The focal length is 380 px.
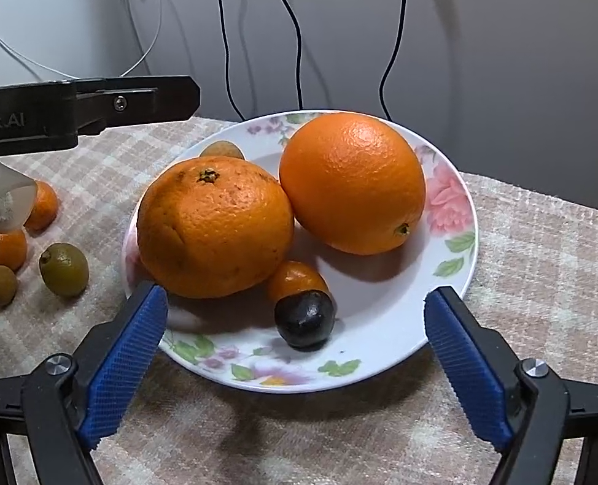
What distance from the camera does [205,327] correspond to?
161mm

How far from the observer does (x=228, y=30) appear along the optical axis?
436mm

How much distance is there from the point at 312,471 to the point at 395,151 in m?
0.140

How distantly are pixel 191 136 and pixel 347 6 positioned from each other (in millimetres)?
220

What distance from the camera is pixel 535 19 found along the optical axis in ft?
0.833

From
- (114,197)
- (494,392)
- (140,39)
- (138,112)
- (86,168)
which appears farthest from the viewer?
(140,39)

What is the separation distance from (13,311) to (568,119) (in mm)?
517

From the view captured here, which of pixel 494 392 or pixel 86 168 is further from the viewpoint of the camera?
pixel 86 168

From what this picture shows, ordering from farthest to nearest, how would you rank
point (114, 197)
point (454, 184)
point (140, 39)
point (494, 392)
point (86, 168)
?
1. point (140, 39)
2. point (86, 168)
3. point (114, 197)
4. point (454, 184)
5. point (494, 392)

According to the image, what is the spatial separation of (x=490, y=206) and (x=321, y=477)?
0.178 metres

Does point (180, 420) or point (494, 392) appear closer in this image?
point (494, 392)

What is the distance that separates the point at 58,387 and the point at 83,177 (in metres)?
0.263

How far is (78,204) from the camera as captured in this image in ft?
0.845

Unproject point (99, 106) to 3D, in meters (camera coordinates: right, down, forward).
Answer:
(-0.065, -0.042, 0.105)

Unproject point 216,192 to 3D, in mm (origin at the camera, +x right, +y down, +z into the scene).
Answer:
(-33, -20, 148)

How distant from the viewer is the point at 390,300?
0.545ft

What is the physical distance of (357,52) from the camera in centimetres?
38.1

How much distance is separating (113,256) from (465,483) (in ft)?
0.753

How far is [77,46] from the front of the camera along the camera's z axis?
1.428 feet

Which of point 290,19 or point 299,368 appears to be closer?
point 299,368

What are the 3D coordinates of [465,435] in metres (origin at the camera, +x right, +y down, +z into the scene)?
(0.070, 0.084, 0.134)

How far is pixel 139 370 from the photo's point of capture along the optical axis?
9.4cm

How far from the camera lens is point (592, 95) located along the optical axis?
27.3 cm
